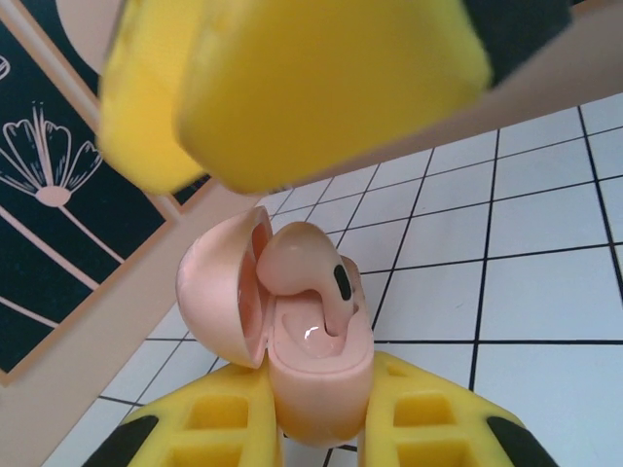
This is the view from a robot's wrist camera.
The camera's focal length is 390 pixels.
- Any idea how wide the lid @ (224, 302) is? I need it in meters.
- The lid @ (224, 302): about 0.018 m.
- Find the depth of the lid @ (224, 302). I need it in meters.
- Around 0.066 m.
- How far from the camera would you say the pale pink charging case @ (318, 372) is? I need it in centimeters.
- Maybe 6.5 cm.
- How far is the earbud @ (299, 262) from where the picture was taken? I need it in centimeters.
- I'd say 7.6 cm.
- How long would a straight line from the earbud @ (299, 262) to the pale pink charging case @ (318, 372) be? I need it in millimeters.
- Roughly 21 mm in a straight line.
